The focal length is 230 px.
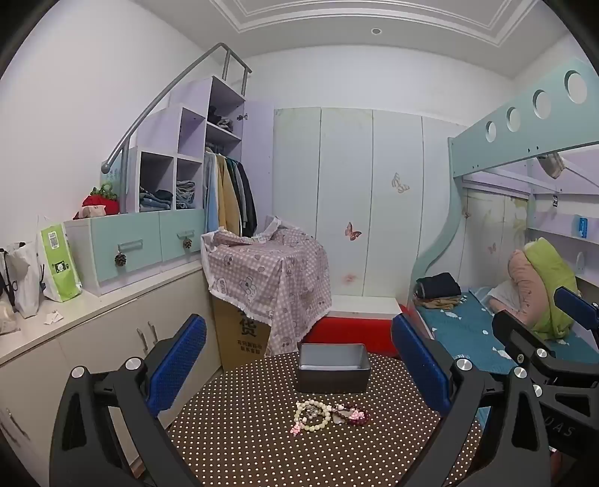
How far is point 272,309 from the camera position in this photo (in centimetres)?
106.6

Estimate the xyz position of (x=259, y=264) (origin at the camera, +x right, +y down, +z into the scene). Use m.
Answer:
(-0.195, 0.062, 1.077)

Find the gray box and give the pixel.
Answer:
(334, 369)

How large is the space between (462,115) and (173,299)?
240.2 centimetres

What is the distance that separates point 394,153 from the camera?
153.8 centimetres

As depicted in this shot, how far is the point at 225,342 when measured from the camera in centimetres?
125.9

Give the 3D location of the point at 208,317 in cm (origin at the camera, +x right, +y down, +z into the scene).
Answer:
(-52.0, 37.4, 119.6)

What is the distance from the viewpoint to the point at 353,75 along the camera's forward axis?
1489 mm

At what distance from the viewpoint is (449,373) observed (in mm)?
62

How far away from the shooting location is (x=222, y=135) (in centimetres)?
145.9

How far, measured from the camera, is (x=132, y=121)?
0.969 metres

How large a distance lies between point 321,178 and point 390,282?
0.962 metres

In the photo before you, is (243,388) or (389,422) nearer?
(389,422)

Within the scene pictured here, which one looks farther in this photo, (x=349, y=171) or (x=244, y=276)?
(x=349, y=171)

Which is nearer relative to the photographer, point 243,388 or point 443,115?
point 243,388

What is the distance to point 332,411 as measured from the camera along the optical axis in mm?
350

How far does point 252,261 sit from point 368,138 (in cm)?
126.3

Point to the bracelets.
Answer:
(330,414)

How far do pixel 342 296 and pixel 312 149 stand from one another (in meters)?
1.169
